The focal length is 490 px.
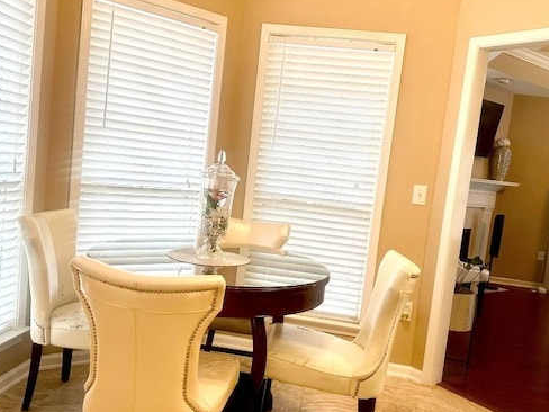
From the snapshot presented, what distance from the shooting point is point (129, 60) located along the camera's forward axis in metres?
2.94

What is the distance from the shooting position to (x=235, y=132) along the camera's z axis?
3441mm

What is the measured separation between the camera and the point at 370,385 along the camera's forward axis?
2043 millimetres

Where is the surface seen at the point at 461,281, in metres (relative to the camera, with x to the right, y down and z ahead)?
(1.49, 0.60, 3.96)

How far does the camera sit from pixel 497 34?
9.40ft

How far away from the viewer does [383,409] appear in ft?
9.20

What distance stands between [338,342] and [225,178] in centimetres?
94

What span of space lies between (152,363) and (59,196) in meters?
1.62

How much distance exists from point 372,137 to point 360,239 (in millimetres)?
682

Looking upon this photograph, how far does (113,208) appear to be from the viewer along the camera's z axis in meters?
2.99

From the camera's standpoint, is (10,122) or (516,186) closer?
(10,122)

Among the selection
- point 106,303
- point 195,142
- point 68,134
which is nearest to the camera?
point 106,303

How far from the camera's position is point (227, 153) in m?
3.45

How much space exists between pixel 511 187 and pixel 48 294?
6.22 metres

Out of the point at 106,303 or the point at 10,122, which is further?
the point at 10,122

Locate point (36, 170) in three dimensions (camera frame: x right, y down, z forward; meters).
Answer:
(-1.28, -0.19, 2.63)

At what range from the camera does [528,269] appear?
684 cm

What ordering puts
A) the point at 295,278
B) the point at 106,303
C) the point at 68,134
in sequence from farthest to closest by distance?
the point at 68,134, the point at 295,278, the point at 106,303

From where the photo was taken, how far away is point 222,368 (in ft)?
6.31

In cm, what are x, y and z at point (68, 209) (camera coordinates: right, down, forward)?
(-111, 2, 263)

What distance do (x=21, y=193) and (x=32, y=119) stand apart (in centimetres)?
39

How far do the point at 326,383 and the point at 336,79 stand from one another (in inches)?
79.3

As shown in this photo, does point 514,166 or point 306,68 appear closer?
point 306,68
